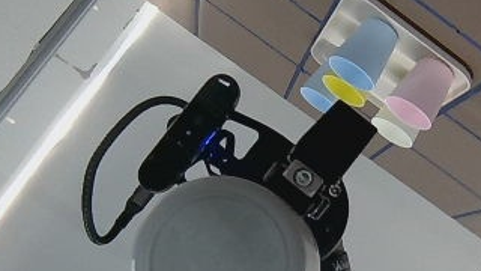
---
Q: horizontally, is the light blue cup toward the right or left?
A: right
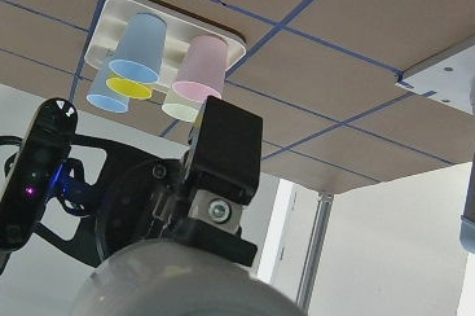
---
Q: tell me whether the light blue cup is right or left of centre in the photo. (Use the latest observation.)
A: left
